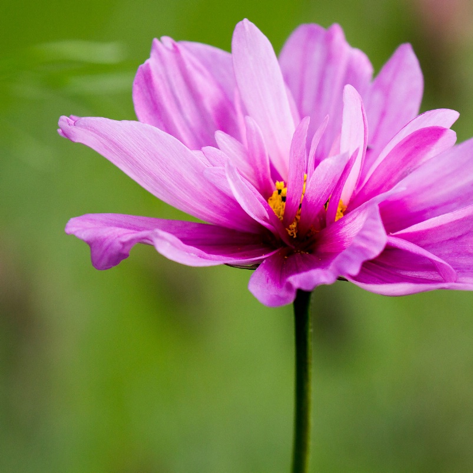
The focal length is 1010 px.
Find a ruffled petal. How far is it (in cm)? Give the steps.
Position in the image: (165, 241)
Opposite edges: (65, 230), (275, 250)
Size in the image = √((275 - 65)² + (250 - 230)²) = 211 px
True size ≈ 2.7 cm
Depth = focal length · true size / size in the image = 1010 · 2.7 / 211 = 12.9 cm
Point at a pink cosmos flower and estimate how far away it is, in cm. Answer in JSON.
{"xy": [311, 168], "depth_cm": 13.4}
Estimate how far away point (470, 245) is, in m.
0.13
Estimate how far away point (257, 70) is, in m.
0.14
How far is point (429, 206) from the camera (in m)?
0.15
